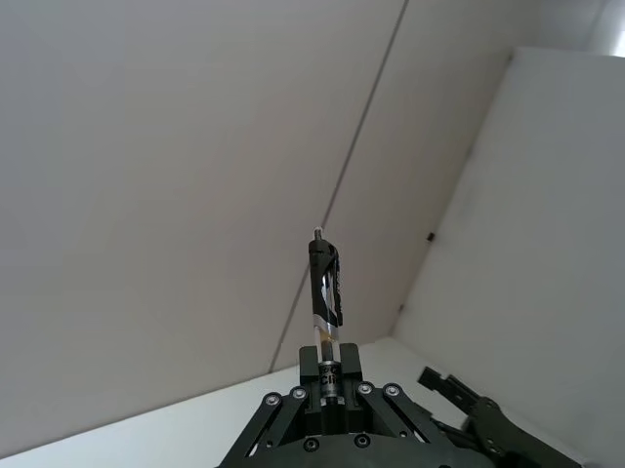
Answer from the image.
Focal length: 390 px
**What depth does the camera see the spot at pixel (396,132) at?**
approximately 59.8 cm

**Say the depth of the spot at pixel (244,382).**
approximately 54.4 cm

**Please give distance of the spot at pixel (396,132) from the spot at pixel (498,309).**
approximately 44.3 cm

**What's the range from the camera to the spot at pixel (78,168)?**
approximately 28.3 cm

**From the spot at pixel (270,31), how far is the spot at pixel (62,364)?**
approximately 35.4 cm

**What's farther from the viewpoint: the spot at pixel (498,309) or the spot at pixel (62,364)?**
the spot at pixel (498,309)

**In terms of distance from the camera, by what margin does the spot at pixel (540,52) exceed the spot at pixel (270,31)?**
approximately 39.8 cm

